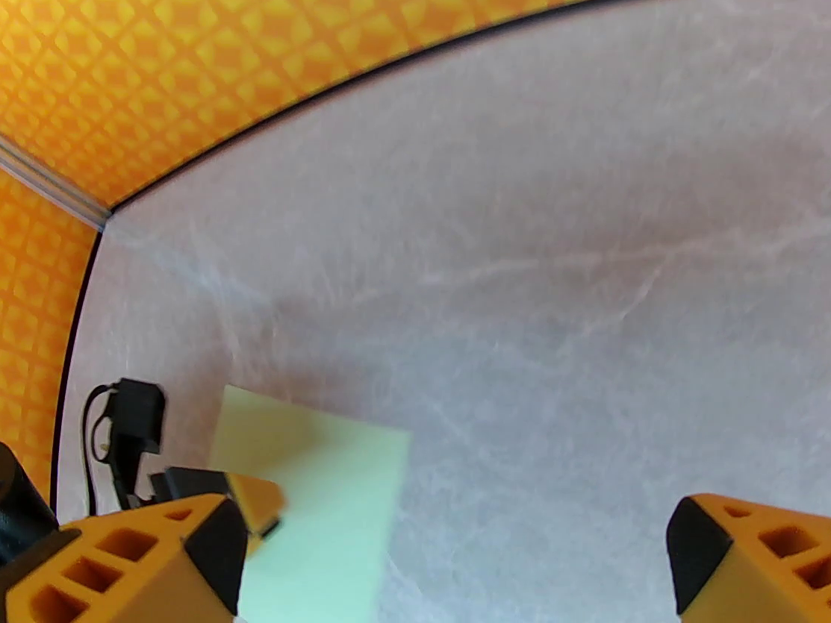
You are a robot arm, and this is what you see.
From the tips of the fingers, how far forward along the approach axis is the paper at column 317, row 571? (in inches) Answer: 4.2
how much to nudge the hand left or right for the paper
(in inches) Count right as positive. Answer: -3.6
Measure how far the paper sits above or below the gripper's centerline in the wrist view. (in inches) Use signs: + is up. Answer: -9.4
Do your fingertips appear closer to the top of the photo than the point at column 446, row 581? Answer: yes
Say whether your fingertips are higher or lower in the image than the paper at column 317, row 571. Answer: higher
